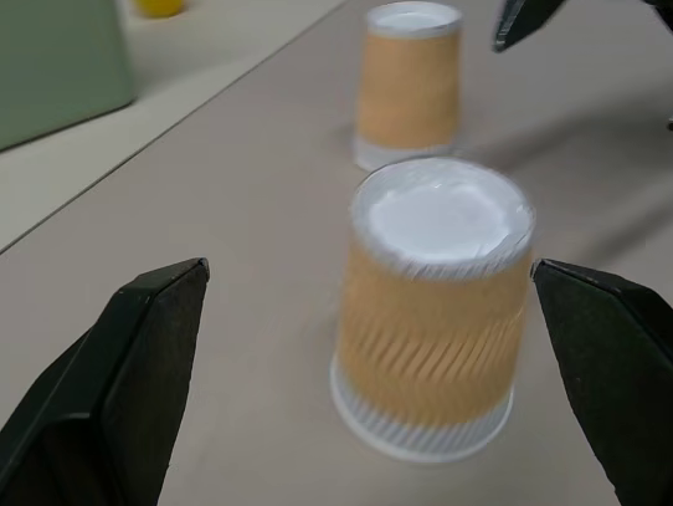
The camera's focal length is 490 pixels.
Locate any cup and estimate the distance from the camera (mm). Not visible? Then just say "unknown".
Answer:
432,318, 152 mm
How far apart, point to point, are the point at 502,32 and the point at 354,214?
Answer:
97 mm
